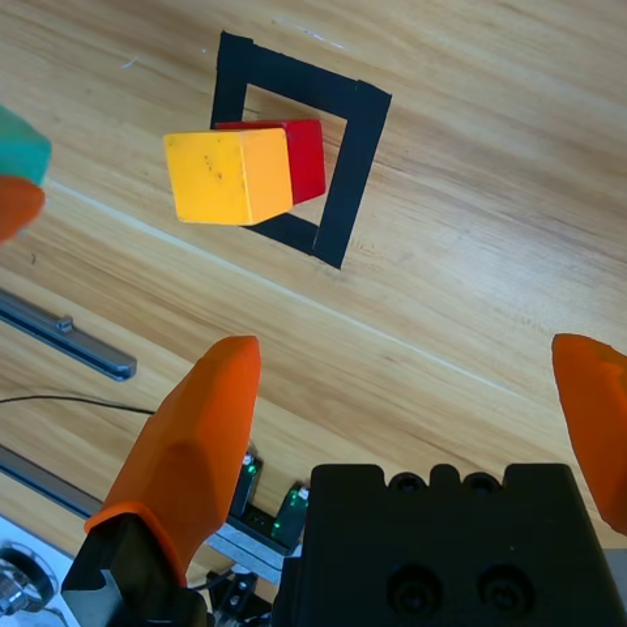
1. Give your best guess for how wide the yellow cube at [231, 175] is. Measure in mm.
Approx. 53 mm.
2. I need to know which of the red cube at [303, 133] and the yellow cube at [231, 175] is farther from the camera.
The red cube.
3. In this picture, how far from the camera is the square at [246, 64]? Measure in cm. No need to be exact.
Approx. 28 cm.
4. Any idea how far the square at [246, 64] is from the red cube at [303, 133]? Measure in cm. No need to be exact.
Approx. 6 cm.
